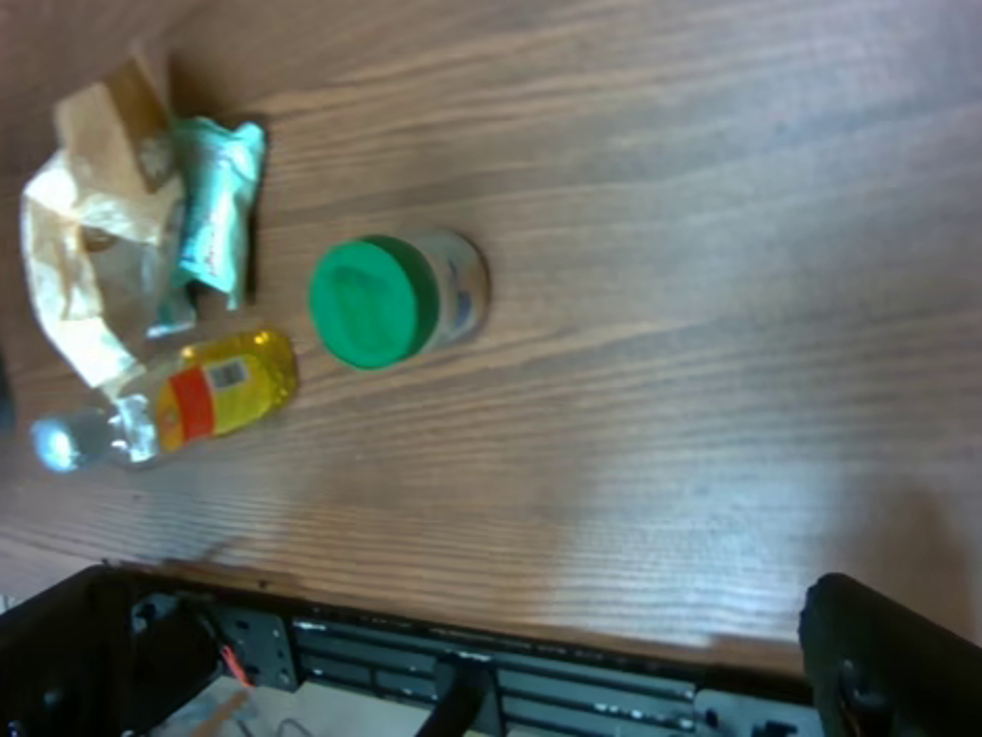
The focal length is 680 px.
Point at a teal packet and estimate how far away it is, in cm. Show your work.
Pixel: (219, 153)
Opposite edges: (218, 290), (220, 127)
Size in the image = √((220 - 218)² + (290 - 127)²) = 163 px
Actual size ≈ 10.4 cm
Distance from the camera = focal length · actual size / size in the image = 680 · 10.4 / 163 = 43.4 cm
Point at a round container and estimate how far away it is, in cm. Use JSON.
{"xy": [398, 290], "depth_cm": 32.2}
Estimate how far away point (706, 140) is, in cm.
32.4
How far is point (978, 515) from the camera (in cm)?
30.9
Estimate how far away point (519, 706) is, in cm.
43.5
